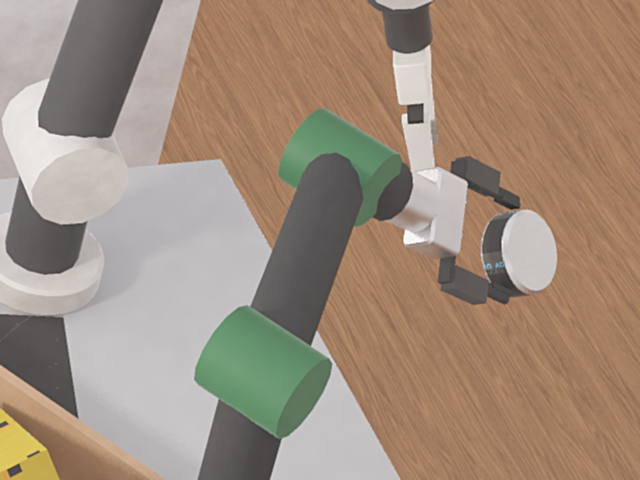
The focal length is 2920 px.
Prompt: Depth reading at the can at (519, 252)? (Unit: m)
Response: 2.87

Prompt: Range to point (417, 116)? (Unit: m)
Response: 3.05

Prompt: How far off is point (58, 193) from whoever took this picture? (Unit: m)
Response: 2.93

Prompt: Tell me the distance between point (374, 168) and the can at (519, 252). (Unit: m)
Response: 0.26

Prompt: What distance is point (374, 168) from the camera at? (Unit: m)
Response: 2.67

Prompt: Is distance camera to point (388, 417) smaller than 3.1m? Write 1 for yes and 0 for no.
Response: 0

